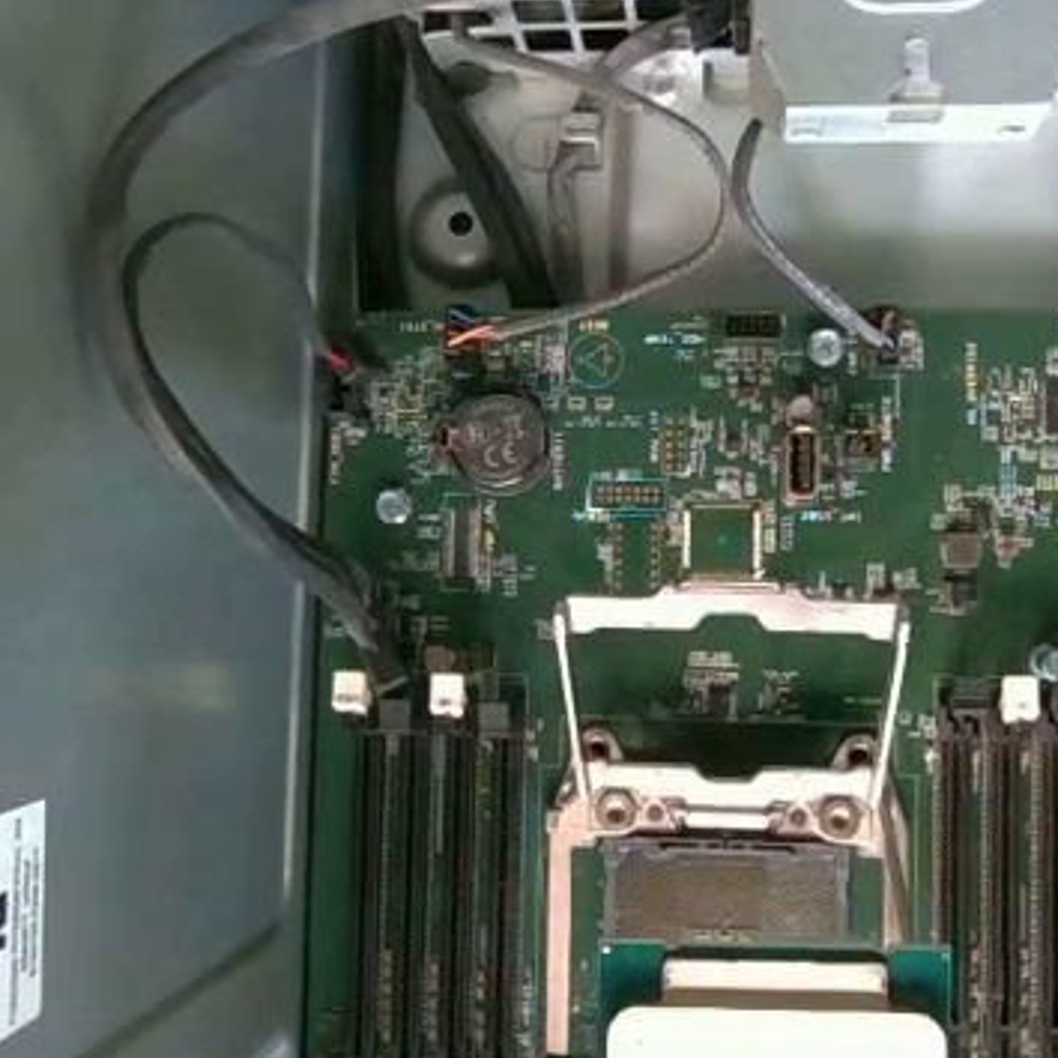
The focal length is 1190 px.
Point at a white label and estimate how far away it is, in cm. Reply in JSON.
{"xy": [4, 844], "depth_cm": 15.4}
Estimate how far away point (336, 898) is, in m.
0.259
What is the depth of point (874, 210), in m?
0.274
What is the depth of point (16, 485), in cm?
15.5
